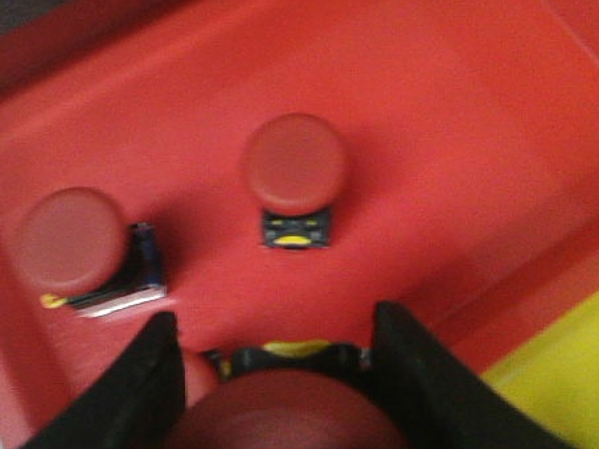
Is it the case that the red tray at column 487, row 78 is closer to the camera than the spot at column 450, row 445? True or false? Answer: False
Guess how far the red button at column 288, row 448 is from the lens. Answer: It's about 84 mm away.
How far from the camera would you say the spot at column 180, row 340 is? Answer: That's 102 mm.
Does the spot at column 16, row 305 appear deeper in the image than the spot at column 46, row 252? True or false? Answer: True
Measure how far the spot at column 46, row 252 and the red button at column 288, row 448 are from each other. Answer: approx 165 mm
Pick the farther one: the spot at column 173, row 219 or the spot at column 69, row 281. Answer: The spot at column 173, row 219 lies farther out.
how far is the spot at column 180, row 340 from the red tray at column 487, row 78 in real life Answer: Approximately 261 mm.
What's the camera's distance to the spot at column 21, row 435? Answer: Close to 247 mm.
